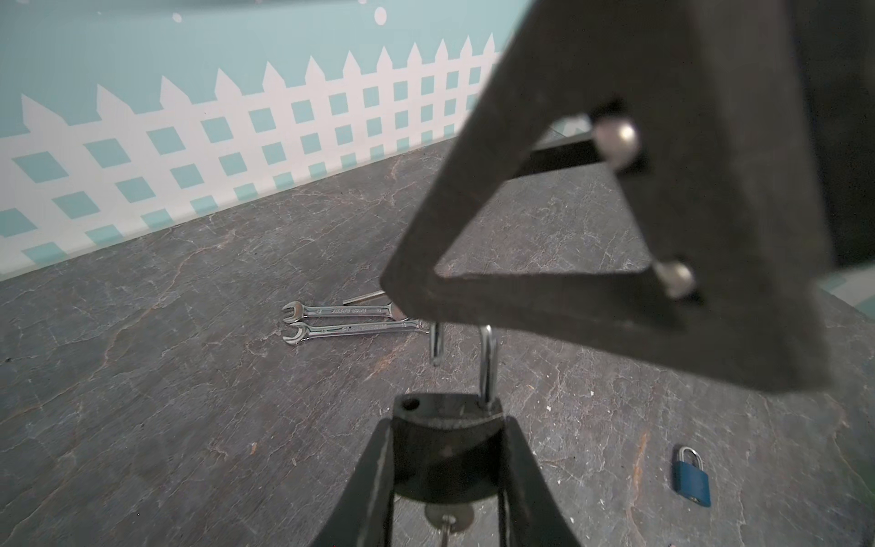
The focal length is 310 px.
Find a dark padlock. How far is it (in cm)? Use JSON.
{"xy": [691, 479], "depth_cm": 27.3}
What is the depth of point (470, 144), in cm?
4.8
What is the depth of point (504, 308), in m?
0.069
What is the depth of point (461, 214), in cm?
5.7
